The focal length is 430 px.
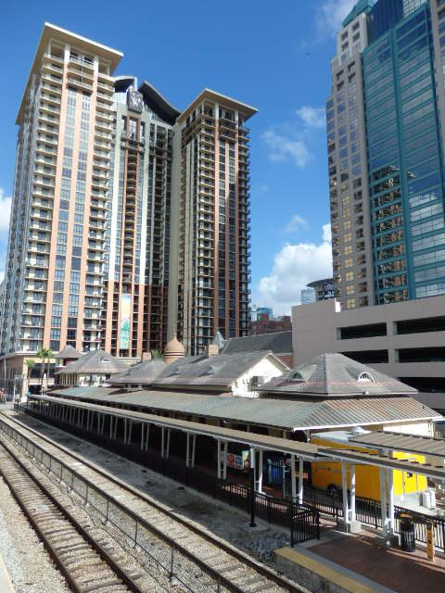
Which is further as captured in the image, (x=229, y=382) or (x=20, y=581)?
(x=229, y=382)

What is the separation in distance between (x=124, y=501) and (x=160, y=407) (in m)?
10.9

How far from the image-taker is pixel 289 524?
56.7ft

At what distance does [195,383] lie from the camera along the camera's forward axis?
131 ft

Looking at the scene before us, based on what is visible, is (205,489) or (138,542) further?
(205,489)

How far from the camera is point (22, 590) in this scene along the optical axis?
13211 millimetres

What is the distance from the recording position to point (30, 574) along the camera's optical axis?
46.9 feet

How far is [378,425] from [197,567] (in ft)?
47.7

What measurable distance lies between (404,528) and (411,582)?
101 inches

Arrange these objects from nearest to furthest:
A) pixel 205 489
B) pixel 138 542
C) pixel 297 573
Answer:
pixel 297 573 < pixel 138 542 < pixel 205 489

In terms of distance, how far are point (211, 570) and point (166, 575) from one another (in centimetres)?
155

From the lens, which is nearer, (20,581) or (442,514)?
(20,581)

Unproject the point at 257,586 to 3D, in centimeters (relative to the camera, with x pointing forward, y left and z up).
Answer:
(1294, -104, -866)

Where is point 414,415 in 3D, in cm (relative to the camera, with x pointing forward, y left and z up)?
(2591, -1152, -713)

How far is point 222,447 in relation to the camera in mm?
31062

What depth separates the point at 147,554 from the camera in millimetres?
15250

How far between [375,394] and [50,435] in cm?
3539

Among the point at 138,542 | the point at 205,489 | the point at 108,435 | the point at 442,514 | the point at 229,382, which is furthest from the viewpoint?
the point at 108,435

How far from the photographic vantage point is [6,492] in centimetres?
2455

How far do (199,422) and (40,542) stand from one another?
1824 centimetres

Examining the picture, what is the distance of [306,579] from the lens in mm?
13141

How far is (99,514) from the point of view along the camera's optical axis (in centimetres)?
2008

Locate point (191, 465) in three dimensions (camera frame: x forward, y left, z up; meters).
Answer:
(29.58, 2.12, -11.56)
